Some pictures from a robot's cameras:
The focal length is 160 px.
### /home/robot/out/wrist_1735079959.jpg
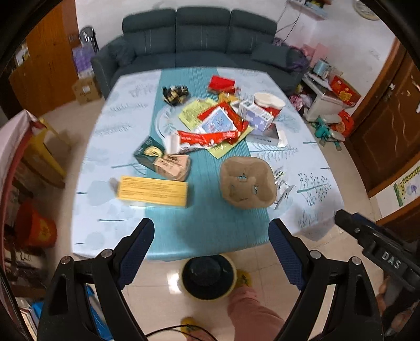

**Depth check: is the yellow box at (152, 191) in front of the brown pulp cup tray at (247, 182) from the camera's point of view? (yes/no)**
yes

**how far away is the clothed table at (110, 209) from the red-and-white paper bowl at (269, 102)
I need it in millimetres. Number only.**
423

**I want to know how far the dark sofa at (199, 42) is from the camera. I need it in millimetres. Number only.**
1251

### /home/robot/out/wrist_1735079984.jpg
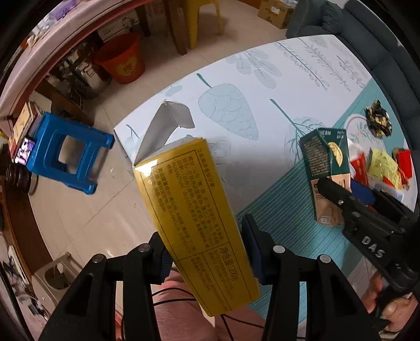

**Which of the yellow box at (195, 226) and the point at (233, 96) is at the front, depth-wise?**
yellow box at (195, 226)

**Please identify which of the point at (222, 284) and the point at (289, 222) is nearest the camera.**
point at (222, 284)

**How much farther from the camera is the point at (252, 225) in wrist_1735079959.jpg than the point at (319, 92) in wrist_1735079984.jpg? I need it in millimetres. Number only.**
87

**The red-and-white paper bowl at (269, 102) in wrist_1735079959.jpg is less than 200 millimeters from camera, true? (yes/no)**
no

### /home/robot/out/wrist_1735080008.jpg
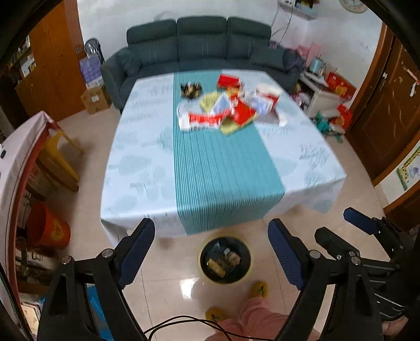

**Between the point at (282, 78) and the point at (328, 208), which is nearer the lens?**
point at (328, 208)

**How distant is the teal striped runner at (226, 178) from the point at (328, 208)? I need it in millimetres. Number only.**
417

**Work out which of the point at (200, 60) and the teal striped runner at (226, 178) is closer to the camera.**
teal striped runner at (226, 178)

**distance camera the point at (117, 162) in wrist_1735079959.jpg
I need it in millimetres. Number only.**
310

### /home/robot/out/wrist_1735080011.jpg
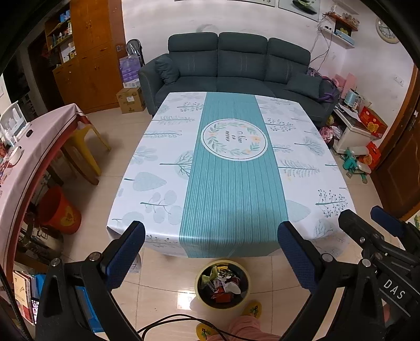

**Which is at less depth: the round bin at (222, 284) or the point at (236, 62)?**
round bin at (222, 284)

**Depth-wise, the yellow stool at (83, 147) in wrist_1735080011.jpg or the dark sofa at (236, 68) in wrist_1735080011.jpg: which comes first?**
yellow stool

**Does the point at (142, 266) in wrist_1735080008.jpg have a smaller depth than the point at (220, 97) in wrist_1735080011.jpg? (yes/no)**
no

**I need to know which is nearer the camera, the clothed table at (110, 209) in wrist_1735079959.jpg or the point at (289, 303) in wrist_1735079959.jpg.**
clothed table at (110, 209) in wrist_1735079959.jpg

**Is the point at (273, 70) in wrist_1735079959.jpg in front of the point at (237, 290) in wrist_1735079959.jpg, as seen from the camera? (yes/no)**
no

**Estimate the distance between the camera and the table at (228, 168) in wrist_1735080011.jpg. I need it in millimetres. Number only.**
395

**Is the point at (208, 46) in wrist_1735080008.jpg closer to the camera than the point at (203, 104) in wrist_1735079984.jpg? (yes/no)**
no

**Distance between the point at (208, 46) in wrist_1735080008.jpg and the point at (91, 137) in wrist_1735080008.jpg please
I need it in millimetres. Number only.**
1608

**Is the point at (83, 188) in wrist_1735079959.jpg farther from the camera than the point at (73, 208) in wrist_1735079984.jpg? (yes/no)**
no

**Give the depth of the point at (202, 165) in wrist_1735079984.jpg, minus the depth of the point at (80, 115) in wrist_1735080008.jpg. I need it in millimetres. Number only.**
-1473

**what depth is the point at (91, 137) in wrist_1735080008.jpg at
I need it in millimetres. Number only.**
1309

